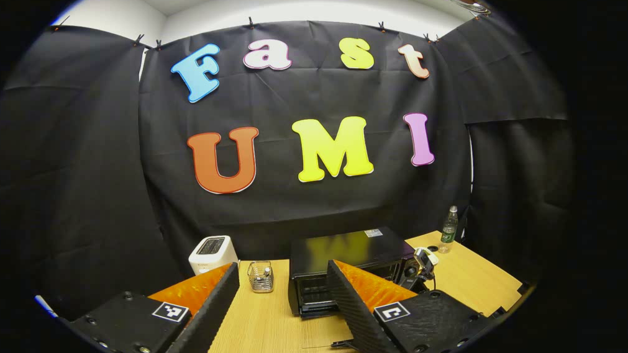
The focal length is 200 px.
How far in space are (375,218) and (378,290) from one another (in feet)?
2.62

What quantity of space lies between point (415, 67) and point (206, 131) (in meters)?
1.15

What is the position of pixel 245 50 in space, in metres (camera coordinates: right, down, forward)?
(-0.302, -0.695, 0.728)

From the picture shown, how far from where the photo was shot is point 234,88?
738 millimetres

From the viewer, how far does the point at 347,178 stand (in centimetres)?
82.3

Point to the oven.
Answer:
(348, 249)

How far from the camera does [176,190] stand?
2.279 ft

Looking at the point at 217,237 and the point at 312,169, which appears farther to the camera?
the point at 312,169

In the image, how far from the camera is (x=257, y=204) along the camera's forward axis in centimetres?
76.9

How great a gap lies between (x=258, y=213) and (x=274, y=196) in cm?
10.4

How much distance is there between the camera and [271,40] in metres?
0.74

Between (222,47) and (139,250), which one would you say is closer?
(139,250)

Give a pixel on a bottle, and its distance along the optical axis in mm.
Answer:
(449, 229), 589 mm

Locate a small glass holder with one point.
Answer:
[261,276]

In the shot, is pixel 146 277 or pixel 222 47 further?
pixel 222 47

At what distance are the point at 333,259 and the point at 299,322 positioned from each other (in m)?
0.23

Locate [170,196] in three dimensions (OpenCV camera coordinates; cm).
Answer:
(-61.2, 9.7, 68.6)

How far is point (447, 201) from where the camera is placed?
915 millimetres

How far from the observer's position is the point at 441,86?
2.827ft

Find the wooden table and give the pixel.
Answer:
(264, 336)

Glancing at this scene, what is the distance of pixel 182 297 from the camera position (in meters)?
0.07

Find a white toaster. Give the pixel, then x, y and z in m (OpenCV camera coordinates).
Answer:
(212, 254), at (-0.298, 0.269, 0.499)
